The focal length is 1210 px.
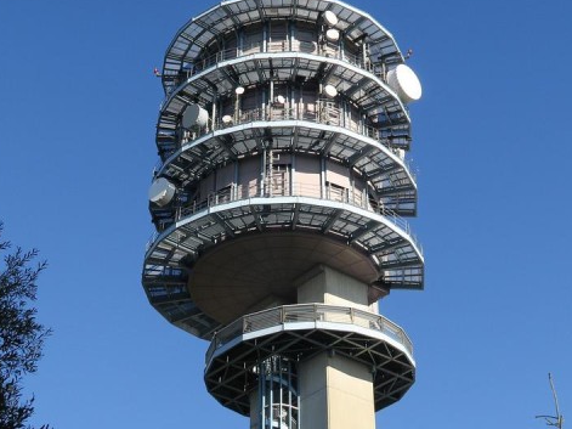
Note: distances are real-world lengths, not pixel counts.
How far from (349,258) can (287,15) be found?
443 inches

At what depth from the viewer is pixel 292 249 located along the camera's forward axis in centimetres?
5048

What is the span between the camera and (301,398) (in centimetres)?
5013

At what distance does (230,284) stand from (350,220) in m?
6.23

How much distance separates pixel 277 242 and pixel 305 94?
687 centimetres

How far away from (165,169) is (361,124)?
8.78m

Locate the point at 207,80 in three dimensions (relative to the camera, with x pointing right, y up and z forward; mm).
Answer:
(-3473, 5894, 53447)

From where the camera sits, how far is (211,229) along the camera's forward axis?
5088cm

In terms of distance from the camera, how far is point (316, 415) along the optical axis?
161ft

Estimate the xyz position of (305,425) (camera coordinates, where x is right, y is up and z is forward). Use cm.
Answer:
(80, -837, 4900)

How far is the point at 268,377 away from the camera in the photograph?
5040 centimetres

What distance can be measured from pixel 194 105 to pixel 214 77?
1506mm

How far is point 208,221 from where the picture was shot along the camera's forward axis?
50.4 metres

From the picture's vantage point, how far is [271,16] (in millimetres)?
53744

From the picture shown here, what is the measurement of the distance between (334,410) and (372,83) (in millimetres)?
14348

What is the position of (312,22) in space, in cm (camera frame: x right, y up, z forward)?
(120, 863, 5416)

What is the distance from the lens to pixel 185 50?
182 feet

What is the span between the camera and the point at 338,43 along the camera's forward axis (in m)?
54.1
